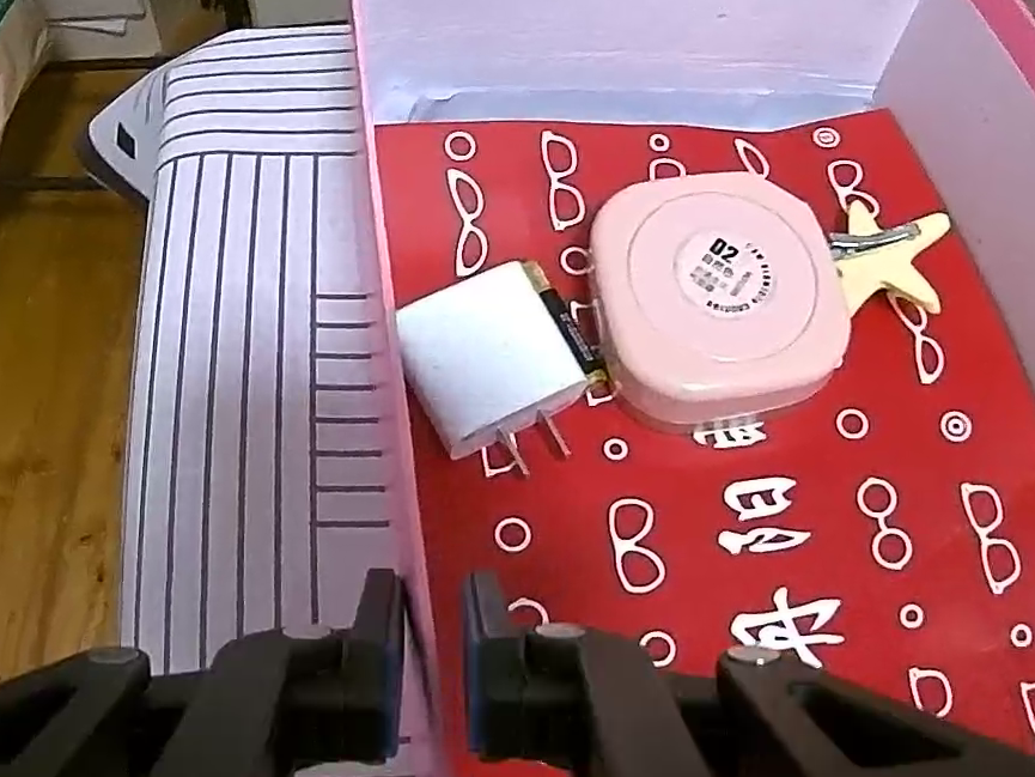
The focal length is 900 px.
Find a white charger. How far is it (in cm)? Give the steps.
Location: (493, 354)
Opposite edges: (448, 287), (525, 427)
Span in pixels = sqrt((525 - 448)^2 + (427 - 287)^2) = 160 px
True span ≈ 4.5 cm
Distance from the camera = focal length * true span / span in pixels = 900 * 4.5 / 160 = 25.3 cm
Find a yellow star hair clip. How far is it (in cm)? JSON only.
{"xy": [884, 248], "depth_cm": 26.4}
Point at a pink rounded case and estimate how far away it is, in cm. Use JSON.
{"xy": [723, 302], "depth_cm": 24.5}
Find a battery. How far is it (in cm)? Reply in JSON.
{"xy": [573, 339], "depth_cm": 26.2}
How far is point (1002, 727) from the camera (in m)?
0.197
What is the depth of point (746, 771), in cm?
7.5
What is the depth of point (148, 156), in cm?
38.1
